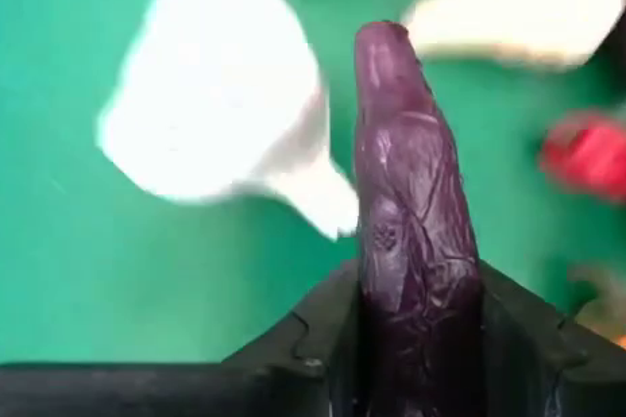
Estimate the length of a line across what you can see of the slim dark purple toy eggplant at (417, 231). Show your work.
Physical size ≈ 2.3 cm
Edges: (360, 232), (472, 231)
Size in the image = √((472 - 360)² + (232 - 231)²) = 112 px
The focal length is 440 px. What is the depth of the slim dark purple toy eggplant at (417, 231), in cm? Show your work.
Distance = focal length × physical size / size in the image = 440 × 2.3 / 112 = 9.0 cm
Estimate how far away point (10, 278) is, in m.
0.132
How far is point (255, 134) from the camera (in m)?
0.115
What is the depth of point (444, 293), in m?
0.086
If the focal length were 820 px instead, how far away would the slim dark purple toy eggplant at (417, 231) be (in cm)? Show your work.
Distance = focal length × physical size / size in the image = 820 × 2.3 / 112 = 16.8 cm
